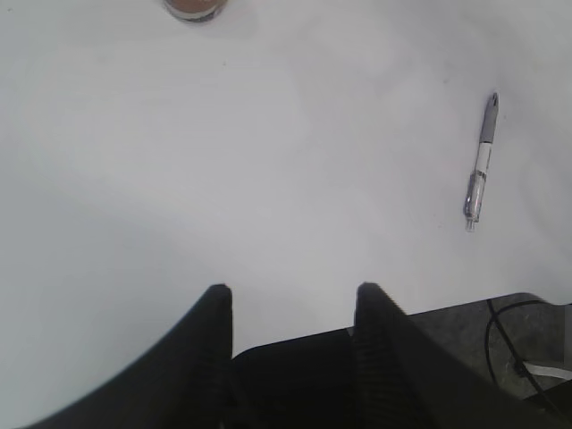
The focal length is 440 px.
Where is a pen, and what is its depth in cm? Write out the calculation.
Pixel: (474, 201)
Edge pixels: (468, 231), (494, 93)
Size in pixels = sqrt((494 - 468)^2 + (231 - 93)^2) = 140 px
Physical size ≈ 14.9 cm
Depth = focal length * physical size / size in pixels = 440 * 14.9 / 140 = 46.8 cm
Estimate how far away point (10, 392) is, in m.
0.34
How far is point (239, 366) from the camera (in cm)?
44.8
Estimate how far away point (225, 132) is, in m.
0.39
